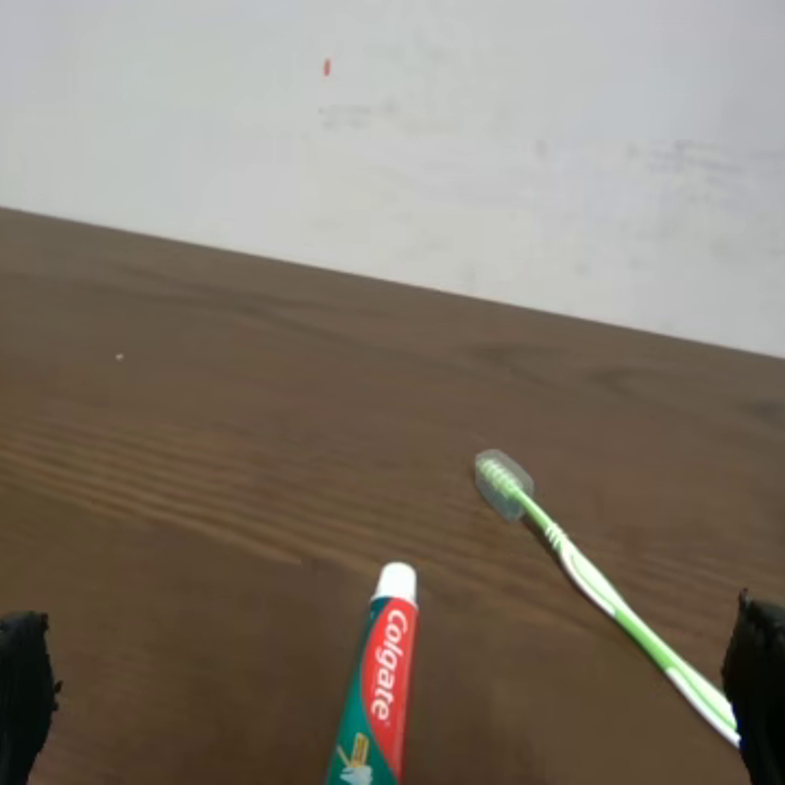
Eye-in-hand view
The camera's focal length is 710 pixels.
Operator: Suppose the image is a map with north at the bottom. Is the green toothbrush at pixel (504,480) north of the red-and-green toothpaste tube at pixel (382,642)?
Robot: No.
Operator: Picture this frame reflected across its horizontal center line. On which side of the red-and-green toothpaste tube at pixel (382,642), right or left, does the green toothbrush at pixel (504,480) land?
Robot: Right.
